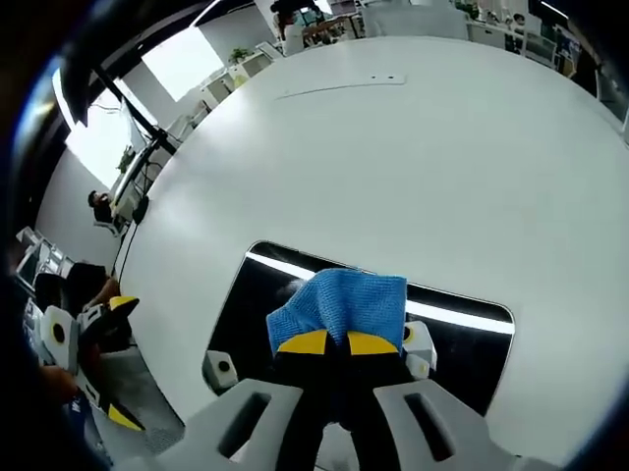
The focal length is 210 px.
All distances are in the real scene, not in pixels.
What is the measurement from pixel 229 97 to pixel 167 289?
81.6 centimetres

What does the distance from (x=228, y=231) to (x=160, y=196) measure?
0.386m

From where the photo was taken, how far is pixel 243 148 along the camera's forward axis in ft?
1.007

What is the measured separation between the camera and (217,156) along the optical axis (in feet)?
1.114

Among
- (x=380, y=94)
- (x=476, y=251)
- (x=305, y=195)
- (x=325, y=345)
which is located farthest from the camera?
(x=380, y=94)

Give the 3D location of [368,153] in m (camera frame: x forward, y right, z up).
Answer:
(0.201, 0.045, 0.089)

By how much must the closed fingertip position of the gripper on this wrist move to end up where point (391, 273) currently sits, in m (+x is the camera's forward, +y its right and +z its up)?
(0.013, 0.036, 0.030)

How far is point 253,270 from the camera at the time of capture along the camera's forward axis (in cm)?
18.0

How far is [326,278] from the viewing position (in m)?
0.112

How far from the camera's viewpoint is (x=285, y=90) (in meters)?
0.395

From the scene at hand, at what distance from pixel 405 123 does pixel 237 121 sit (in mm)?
393

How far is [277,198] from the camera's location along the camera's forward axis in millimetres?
214

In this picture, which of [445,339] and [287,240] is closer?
[445,339]

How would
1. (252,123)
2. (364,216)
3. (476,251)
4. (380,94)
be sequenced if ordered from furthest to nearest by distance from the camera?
1. (252,123)
2. (380,94)
3. (364,216)
4. (476,251)

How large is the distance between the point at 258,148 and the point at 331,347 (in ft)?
0.955

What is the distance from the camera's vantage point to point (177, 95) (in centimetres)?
287.6

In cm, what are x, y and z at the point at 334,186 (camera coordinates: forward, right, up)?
(19.5, 0.9, 4.9)

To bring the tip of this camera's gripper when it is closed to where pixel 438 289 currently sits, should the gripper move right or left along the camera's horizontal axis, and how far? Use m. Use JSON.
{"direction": "right", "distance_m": 0.065}

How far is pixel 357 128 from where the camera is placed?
8.97 inches

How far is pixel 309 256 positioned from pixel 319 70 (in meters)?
0.520

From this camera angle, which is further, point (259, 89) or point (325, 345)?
point (259, 89)

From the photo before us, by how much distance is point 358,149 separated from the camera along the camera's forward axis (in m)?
0.208

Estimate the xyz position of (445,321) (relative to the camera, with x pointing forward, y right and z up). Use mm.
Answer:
(109, 77, -54)

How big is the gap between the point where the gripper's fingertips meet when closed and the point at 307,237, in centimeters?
8.0

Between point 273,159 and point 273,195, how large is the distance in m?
0.068

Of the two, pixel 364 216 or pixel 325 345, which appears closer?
pixel 325 345

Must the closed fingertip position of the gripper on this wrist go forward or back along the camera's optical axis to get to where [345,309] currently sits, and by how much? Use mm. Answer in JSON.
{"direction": "back", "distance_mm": 22}
